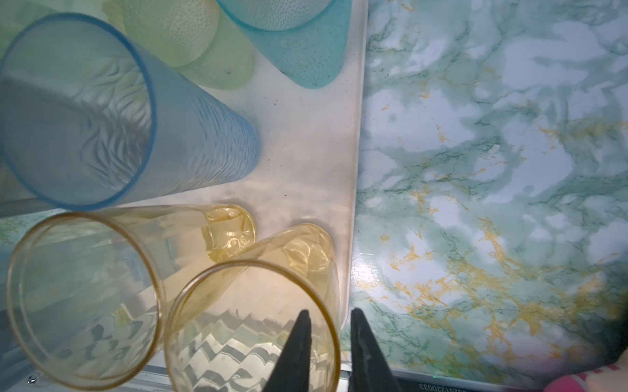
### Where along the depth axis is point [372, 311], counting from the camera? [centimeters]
approx. 24.1 cm

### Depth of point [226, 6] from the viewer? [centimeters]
approx. 12.1 cm

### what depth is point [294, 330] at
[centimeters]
approx. 7.8 cm

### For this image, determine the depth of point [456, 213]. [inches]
approx. 8.7 in

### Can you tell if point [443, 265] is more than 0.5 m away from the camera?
no

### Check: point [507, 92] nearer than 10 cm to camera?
no

